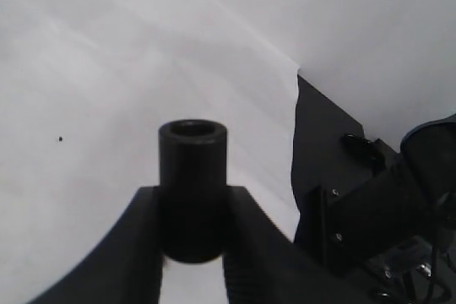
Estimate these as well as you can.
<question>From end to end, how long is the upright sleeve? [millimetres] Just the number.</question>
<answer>38</answer>
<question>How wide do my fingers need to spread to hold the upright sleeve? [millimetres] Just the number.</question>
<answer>18</answer>
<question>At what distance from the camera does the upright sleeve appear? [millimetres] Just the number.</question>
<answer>105</answer>
